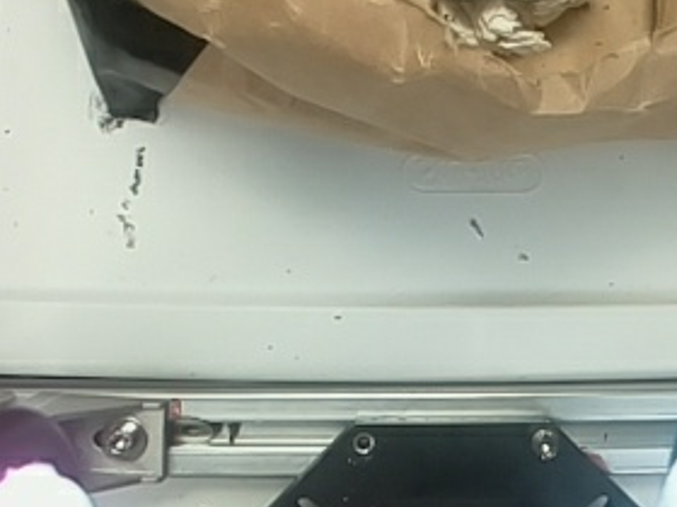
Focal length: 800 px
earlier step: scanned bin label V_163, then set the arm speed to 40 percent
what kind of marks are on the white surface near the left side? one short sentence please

there's a broken line of dark, smudgy marks running down it.

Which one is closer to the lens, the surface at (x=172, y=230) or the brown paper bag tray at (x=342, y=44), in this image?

The brown paper bag tray at (x=342, y=44).

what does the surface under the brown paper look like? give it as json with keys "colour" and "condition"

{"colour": "white", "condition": "scattered with dark specks"}

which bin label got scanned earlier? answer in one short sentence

the bin label scanned earlier was V_163.

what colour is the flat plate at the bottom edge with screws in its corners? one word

black

